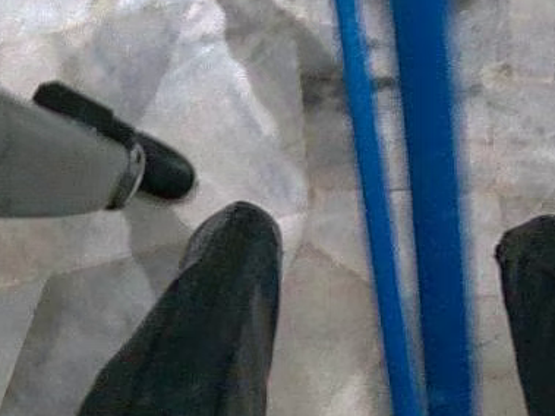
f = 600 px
Operator: I want to know how far the spot at pixel (277, 62) is from the camera.
A. 127.0 centimetres B. 80.0 centimetres C. 50.4 centimetres D. 201.7 centimetres
Robot: B
Operator: depth from camera for the spot at pixel (319, 214)
A. 80.8 centimetres B. 34.8 centimetres C. 123.0 centimetres D. 53.0 centimetres
Robot: A
Operator: I want to know how far the spot at pixel (236, 88) is from the spot at pixel (173, 93).
A. 8.3 centimetres B. 23.4 centimetres C. 13.9 centimetres
Robot: A
Operator: Report the depth value at the spot at pixel (154, 16).
A. 80.5 centimetres B. 38.0 centimetres C. 17.9 centimetres D. 170.4 centimetres
Robot: A
